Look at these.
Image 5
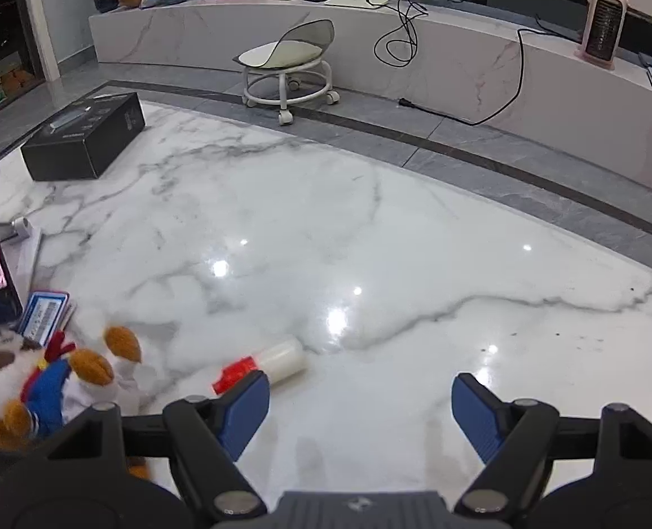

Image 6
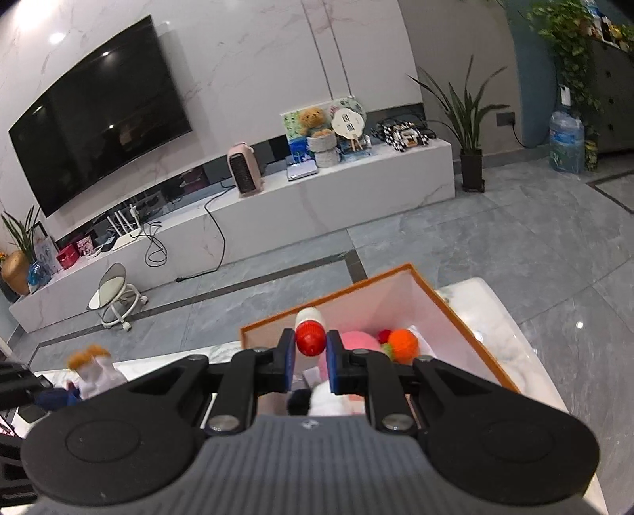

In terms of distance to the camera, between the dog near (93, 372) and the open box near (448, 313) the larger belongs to the open box.
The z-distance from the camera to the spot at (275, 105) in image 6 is 1309 millimeters.
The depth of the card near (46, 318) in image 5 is 226 millimeters.
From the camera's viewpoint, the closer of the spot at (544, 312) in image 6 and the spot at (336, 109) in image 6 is the spot at (544, 312) in image 6.
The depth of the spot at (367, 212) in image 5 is 298 millimeters.
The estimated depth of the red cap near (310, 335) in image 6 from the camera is 123 millimeters.
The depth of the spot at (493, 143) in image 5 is 1120 millimeters.
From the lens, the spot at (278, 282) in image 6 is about 1248 millimeters away.
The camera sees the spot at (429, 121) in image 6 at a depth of 1398 millimeters.
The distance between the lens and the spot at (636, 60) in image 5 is 998 millimeters.
